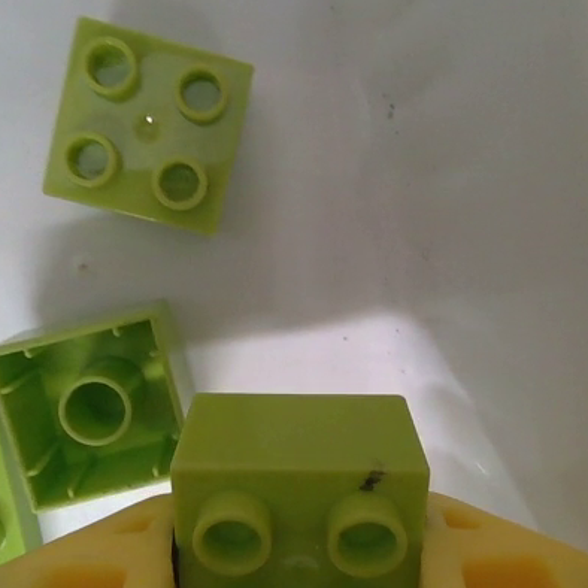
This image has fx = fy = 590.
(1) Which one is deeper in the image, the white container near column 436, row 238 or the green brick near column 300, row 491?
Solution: white container
